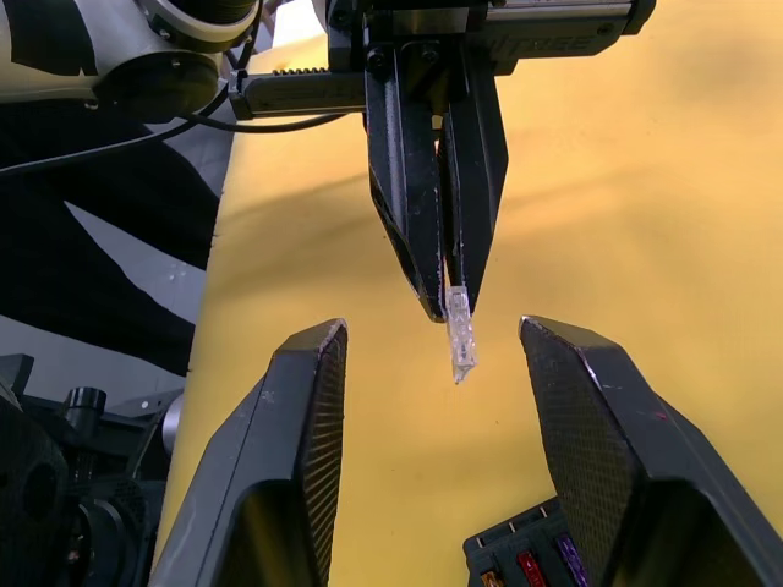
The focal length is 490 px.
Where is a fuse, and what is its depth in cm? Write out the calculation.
Pixel: (458, 306)
Edges: (454, 287), (466, 374)
Span in pixels = sqrt((466 - 454)^2 + (374 - 287)^2) = 88 px
Actual span: about 1.9 cm
Depth = focal length * actual span / span in pixels = 490 * 1.9 / 88 = 10.6 cm
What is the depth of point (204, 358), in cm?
31.2
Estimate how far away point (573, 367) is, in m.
0.076
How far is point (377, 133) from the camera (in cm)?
12.1
